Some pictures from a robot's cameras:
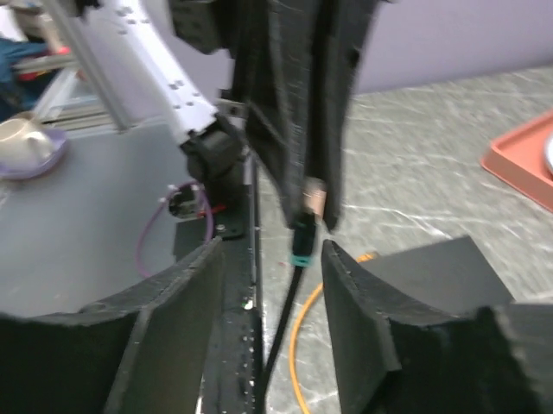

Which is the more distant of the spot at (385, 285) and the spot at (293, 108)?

The spot at (293, 108)

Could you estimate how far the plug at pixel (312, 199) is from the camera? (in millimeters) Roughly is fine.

158mm

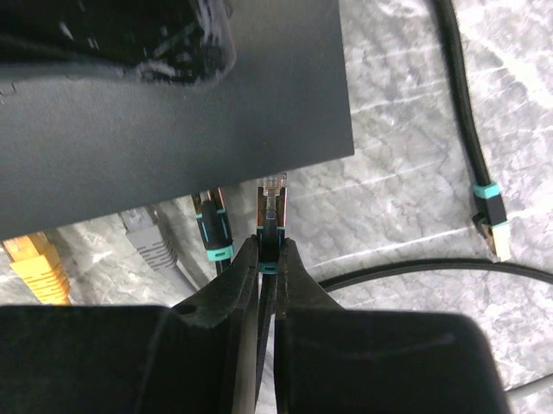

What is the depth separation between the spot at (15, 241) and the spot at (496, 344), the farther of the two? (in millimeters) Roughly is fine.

104mm

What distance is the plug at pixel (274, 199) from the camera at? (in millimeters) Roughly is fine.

133mm

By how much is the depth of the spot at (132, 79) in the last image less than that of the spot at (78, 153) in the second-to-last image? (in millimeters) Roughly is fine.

684mm

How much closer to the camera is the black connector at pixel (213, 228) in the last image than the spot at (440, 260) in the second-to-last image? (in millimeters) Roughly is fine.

307mm

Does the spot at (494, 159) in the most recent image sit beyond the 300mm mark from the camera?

No

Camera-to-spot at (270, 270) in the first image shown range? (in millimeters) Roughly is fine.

492mm

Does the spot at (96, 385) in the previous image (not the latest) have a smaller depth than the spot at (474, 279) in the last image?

Yes

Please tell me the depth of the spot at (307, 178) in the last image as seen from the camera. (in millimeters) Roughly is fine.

154mm

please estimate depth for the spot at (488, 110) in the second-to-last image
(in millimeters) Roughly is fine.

661mm

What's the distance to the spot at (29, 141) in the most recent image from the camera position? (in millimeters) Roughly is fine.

104mm

